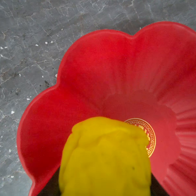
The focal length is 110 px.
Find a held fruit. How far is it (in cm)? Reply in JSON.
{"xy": [105, 156], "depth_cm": 6.0}
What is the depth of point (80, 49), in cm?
11.0
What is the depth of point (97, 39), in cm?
11.1
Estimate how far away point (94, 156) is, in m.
0.060
